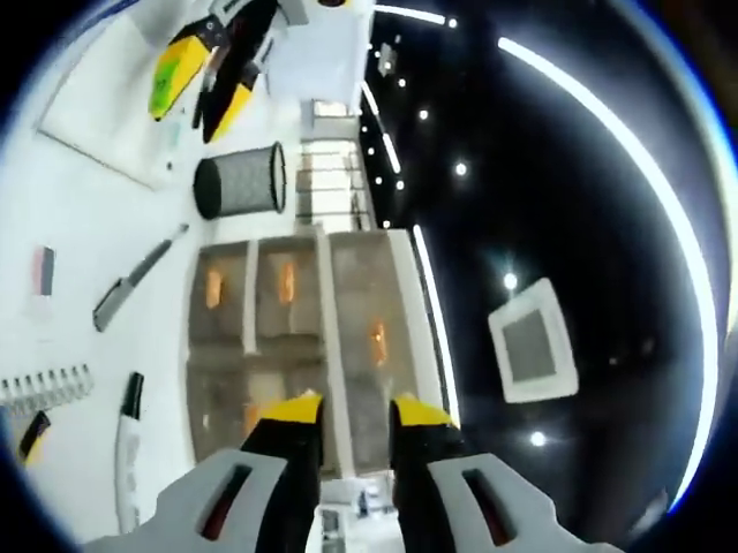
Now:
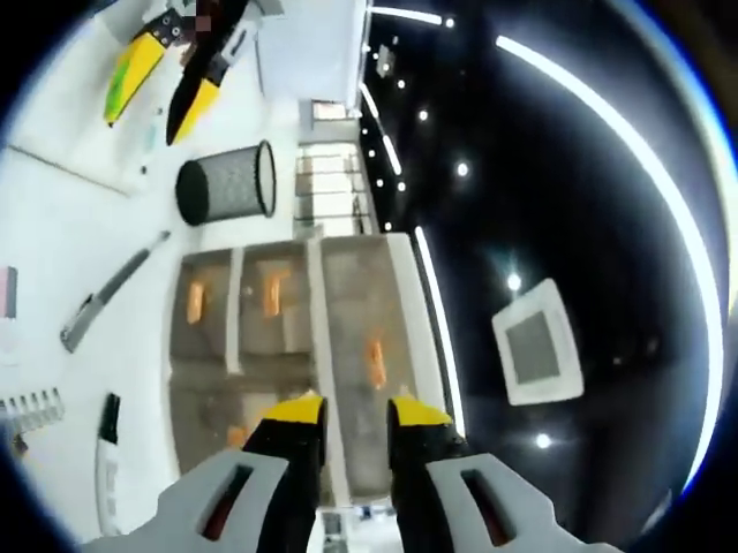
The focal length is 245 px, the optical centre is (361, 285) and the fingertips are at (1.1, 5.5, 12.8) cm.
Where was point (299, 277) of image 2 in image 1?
[306, 269]
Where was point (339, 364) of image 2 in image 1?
[346, 352]
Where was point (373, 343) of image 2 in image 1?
[376, 334]
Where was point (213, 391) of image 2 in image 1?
[227, 372]
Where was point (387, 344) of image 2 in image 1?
[389, 336]
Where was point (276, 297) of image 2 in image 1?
[290, 286]
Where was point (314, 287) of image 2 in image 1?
[323, 278]
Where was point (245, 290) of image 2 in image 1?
[259, 280]
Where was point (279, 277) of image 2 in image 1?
[292, 268]
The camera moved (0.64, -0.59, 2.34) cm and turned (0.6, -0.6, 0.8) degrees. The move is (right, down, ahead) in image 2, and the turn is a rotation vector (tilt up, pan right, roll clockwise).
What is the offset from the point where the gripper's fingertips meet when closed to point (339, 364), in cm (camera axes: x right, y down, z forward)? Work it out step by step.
Same point in image 1: (346, 352)
Lens distortion: too large to triangulate
Estimated depth ≈ 17.0 cm
Right of the camera ≈ -1.6 cm
Down from the camera ≈ 5.7 cm
From the fingertips = (right, down, depth) - fingertips = (-1.6, 5.7, 17.0) - (1.1, 5.5, 12.8) = (-2.7, 0.2, 4.2) cm
Is that point where the fingertips would close? no
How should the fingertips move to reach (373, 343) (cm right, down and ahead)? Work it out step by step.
Same point in image 1: (376, 334)
Lens distortion: small
Corrected for the turn = (376, 334) rotated by (-0.6, 0.6, -0.8) degrees = (379, 336)
Shift in y = 336 - 343 = -7 px, too small to triangulate
Estimated depth ≈ 17.9 cm
Right of the camera ≈ 0.8 cm
Down from the camera ≈ 4.4 cm
From the fingertips = (right, down, depth) - fingertips = (0.8, 4.4, 17.9) - (1.1, 5.5, 12.8) = (-0.3, -1.1, 5.1) cm
Is that point where the fingertips would close? no
